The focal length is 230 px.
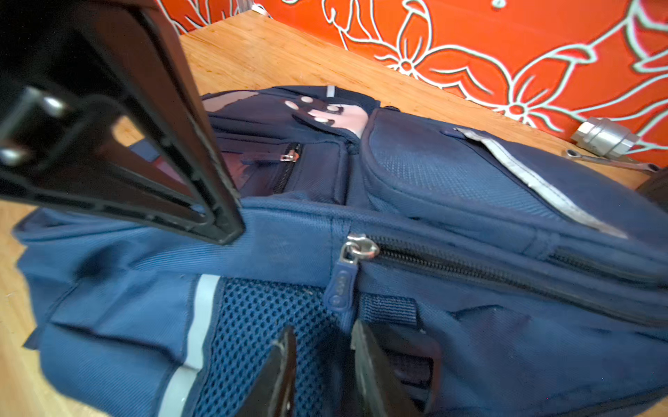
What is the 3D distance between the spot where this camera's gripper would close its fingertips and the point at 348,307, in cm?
1.7

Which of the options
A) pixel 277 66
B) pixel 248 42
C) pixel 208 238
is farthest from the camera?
pixel 248 42

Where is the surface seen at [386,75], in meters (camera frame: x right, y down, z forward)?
(0.129, -0.250, 0.498)

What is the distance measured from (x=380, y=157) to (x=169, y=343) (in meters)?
0.141

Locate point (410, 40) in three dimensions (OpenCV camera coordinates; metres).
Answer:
(0.178, -0.316, 0.490)

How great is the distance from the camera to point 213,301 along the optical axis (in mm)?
118

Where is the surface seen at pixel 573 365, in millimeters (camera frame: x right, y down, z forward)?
(120, 74, 113)

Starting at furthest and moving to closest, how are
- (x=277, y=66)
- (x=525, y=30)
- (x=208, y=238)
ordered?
(x=277, y=66) → (x=525, y=30) → (x=208, y=238)

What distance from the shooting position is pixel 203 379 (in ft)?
0.335

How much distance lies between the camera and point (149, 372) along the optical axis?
0.357 ft

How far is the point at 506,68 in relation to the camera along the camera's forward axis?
1.386 ft

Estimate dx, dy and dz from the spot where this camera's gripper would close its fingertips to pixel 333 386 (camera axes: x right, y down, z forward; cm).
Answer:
(0.4, 2.8, 1.1)

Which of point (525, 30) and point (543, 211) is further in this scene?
point (525, 30)

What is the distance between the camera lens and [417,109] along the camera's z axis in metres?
0.432

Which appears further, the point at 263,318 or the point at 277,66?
the point at 277,66

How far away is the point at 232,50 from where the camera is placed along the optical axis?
0.528 meters

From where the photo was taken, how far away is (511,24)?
1.268ft

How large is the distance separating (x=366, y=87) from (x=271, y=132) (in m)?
0.330

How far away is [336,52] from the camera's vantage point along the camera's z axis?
545 millimetres

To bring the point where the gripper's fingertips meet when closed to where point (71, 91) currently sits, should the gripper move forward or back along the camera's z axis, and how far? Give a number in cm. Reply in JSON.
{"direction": "back", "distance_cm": 3.9}

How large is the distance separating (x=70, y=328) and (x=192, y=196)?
0.362 ft

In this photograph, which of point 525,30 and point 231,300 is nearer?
point 231,300

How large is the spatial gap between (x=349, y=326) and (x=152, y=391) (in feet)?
0.304

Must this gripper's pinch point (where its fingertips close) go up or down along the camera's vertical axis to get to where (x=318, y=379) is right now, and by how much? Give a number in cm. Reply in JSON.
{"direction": "down", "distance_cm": 2.3}

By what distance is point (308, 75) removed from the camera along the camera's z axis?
1.581 ft

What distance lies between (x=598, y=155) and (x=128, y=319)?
613mm

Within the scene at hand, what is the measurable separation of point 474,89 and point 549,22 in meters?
0.128
